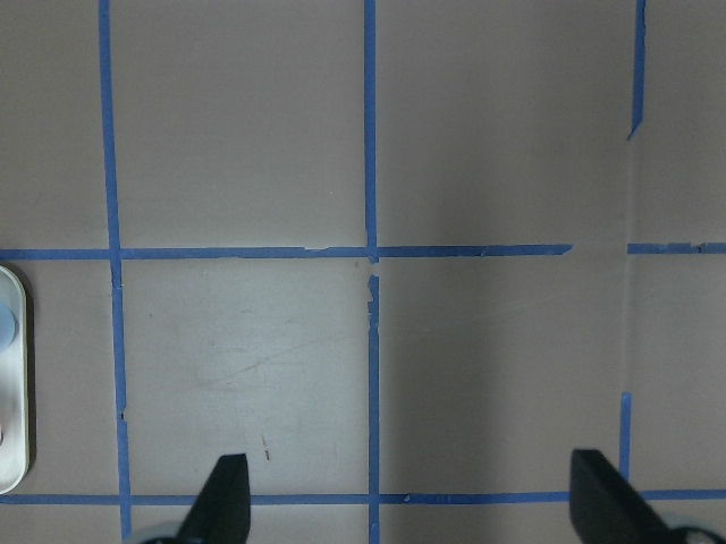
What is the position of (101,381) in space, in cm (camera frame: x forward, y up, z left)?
(49.9, -10.3, 25.5)

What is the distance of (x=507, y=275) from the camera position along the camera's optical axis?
1.608ft

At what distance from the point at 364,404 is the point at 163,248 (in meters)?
0.236

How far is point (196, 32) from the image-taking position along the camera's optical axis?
1.529 feet

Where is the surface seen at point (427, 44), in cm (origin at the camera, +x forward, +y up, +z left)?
(46.8, 20.1, -4.8)

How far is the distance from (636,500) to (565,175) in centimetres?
41.6

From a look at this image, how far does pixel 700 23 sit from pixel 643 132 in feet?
0.347

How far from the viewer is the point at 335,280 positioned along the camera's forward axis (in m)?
0.490

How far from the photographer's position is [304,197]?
483 mm

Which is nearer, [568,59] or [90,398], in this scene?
[568,59]

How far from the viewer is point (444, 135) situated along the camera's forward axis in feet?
1.565

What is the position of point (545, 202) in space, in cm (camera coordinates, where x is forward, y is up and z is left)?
(48.3, 6.4, -15.7)

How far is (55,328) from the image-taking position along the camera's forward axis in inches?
19.43

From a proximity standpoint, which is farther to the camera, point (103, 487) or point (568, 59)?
point (103, 487)

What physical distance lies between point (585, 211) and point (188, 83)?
376 mm

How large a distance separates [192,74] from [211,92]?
23mm

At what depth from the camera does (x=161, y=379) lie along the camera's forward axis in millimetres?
499

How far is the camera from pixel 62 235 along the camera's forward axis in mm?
485

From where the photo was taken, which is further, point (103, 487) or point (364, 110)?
point (103, 487)

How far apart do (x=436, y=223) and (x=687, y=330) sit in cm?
25.8

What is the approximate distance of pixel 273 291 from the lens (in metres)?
0.491
